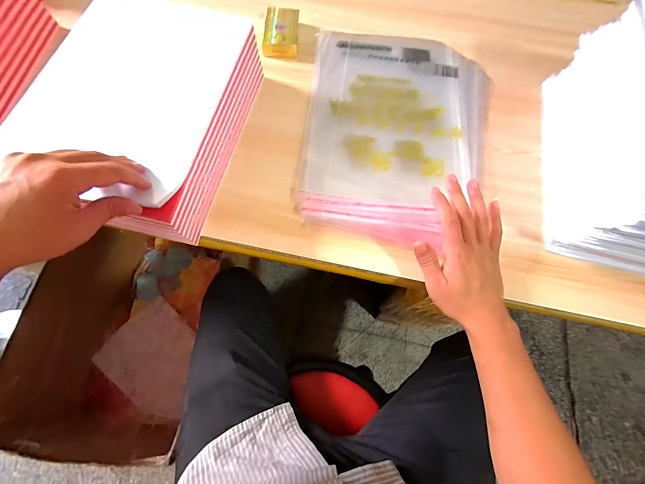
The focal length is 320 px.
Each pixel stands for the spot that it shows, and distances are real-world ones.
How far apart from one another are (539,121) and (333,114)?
12.61 inches

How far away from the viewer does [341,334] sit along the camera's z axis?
3.706 ft

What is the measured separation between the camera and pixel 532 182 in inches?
17.49

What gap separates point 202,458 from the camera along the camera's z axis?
43.6 centimetres

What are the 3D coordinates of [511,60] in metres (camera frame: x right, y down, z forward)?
(0.321, -0.309, 0.544)

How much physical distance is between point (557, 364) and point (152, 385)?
4.411 ft

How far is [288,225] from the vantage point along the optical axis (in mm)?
422

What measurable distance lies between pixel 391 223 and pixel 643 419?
1.42 metres

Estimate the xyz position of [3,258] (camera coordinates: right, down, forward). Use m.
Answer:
(-0.229, 0.012, 0.230)

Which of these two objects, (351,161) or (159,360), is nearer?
(351,161)

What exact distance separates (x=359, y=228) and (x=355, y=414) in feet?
1.24

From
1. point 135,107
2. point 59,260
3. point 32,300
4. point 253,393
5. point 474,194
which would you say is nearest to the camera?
point 474,194

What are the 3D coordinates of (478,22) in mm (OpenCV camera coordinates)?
(290, -407, 594)

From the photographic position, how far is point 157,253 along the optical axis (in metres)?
1.09

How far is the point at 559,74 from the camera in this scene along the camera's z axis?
1.598 ft

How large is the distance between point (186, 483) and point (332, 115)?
0.54 m

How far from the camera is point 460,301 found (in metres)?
0.36

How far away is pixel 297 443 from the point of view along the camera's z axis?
1.456ft

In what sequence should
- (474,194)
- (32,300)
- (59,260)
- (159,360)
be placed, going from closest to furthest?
(474,194) → (32,300) → (59,260) → (159,360)

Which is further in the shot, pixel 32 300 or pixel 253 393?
pixel 32 300

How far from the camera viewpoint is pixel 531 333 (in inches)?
45.84

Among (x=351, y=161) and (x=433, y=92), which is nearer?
(x=351, y=161)

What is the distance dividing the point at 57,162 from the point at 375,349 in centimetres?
104.6
